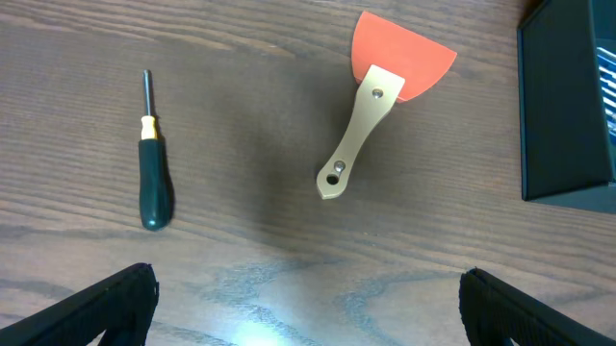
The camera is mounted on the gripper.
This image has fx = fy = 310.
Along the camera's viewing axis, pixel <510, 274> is 25 centimetres out.
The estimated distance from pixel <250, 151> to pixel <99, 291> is 21 centimetres.
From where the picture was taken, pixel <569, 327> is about 6 centimetres away.
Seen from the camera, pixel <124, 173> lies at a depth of 27 centimetres.
